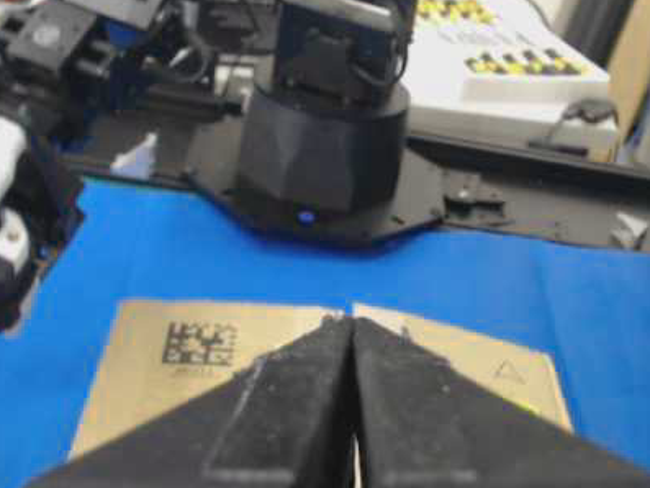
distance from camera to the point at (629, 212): 90.6 cm
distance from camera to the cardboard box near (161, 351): 46.8 cm
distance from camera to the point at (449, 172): 91.9 cm
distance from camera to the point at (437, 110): 110.8 cm
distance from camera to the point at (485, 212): 86.1 cm
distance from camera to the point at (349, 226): 78.0 cm
